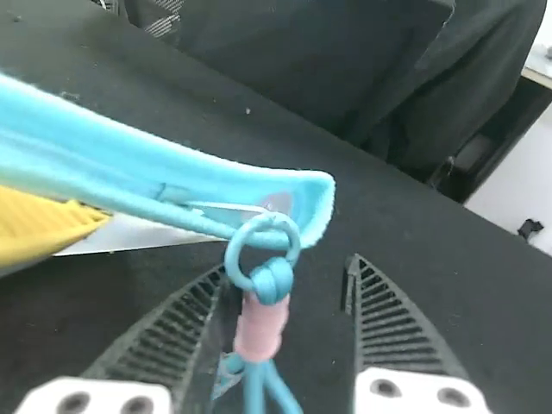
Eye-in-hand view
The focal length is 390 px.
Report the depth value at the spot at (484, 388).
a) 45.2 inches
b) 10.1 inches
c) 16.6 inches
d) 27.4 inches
b) 10.1 inches

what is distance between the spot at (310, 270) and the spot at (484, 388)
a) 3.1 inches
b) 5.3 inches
b) 5.3 inches

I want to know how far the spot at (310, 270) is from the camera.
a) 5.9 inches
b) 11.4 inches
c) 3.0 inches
b) 11.4 inches

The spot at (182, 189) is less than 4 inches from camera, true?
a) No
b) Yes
a) No

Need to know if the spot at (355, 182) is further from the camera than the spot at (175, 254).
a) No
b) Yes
b) Yes

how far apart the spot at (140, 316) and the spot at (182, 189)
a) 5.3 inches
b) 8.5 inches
a) 5.3 inches

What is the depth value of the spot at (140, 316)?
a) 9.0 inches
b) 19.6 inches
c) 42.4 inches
a) 9.0 inches

